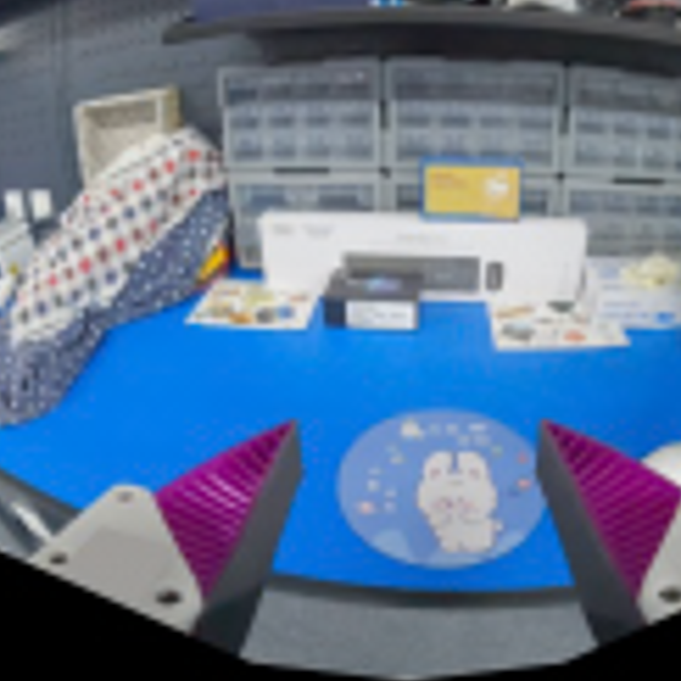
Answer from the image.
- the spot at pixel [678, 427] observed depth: 19.0 in
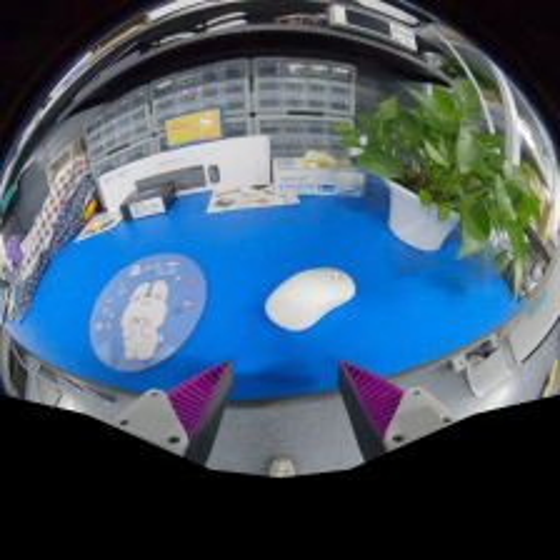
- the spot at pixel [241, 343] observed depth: 9.3 in
